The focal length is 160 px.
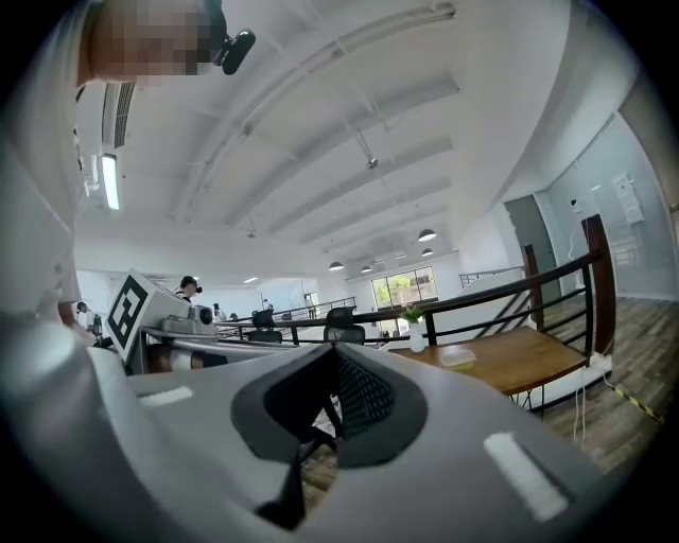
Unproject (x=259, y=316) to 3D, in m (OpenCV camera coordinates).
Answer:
(-0.839, 0.535, 1.613)

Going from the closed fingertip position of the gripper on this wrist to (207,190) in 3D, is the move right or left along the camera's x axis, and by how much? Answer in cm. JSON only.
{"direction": "left", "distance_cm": 253.8}

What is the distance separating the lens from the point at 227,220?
4.162 meters

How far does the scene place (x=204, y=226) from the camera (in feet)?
12.525

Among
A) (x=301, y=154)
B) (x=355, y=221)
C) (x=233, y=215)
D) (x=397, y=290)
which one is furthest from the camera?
(x=397, y=290)

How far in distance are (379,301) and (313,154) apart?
19.581 feet

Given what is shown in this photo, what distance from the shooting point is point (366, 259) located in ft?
23.117

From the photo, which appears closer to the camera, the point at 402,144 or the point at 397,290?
the point at 402,144

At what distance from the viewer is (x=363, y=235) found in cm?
655.8

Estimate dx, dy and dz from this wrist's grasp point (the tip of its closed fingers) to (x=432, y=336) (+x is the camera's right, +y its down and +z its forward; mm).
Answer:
(762, 492, 990)

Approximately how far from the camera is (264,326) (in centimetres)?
158.0

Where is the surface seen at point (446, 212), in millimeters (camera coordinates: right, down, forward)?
(4234, -2124, 5316)

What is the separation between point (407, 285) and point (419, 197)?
3607 millimetres

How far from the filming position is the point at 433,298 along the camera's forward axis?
20.001 ft

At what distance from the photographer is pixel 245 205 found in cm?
376.3

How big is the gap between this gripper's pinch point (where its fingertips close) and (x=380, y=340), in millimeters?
1450

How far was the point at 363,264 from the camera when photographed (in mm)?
7058

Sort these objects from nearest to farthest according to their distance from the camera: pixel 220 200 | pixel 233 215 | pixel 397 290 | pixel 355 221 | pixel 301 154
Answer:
pixel 301 154 < pixel 220 200 < pixel 233 215 < pixel 355 221 < pixel 397 290

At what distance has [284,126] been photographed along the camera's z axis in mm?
2035

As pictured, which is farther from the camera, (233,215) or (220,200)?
(233,215)

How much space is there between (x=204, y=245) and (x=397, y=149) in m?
5.862

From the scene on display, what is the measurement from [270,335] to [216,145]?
109.05 inches

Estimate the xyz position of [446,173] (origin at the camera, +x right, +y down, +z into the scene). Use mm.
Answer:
(3136, -2697, 3673)

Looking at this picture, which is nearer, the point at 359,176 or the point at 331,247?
the point at 359,176

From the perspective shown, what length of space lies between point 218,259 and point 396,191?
590.4 centimetres

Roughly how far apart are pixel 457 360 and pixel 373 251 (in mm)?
6513

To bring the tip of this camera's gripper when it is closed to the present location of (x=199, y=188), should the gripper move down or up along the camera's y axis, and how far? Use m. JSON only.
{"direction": "up", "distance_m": 1.552}
